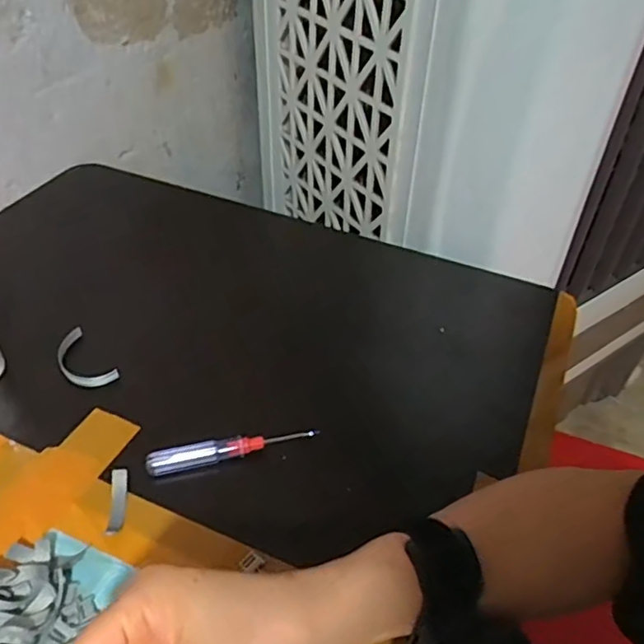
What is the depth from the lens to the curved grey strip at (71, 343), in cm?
48.9
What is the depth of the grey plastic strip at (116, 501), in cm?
39.6
